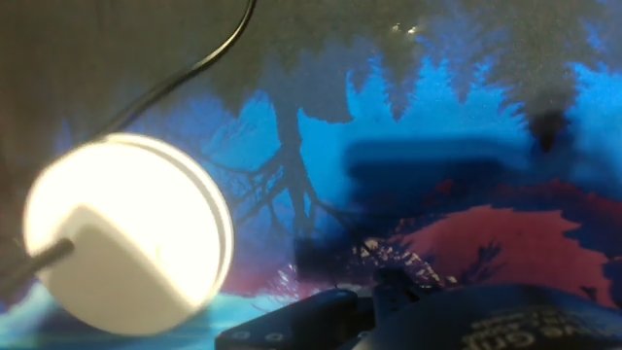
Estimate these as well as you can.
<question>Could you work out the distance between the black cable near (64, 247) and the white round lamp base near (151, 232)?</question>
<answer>2.3 inches.</answer>
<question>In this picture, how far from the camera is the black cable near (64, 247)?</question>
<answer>11.4 inches.</answer>
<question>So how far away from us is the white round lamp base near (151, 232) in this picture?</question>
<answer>11.2 inches.</answer>
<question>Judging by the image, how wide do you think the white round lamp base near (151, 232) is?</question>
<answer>5.5 inches.</answer>
